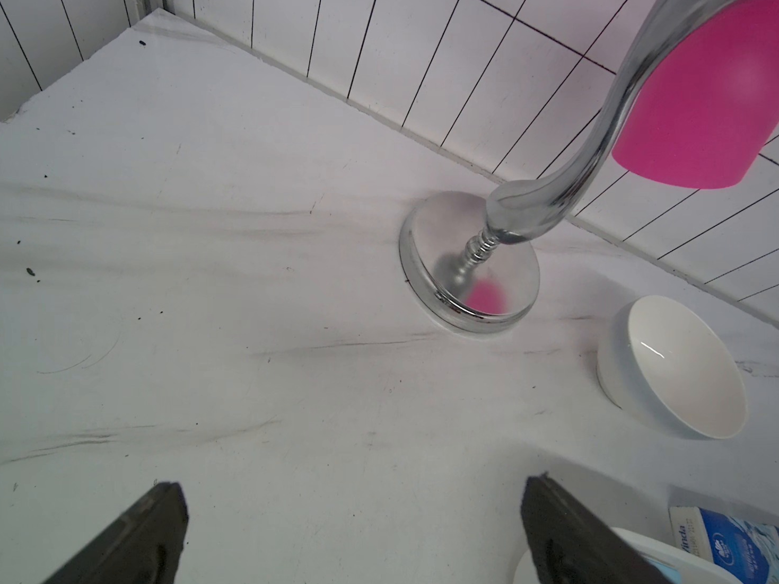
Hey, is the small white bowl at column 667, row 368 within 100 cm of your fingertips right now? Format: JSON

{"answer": true}

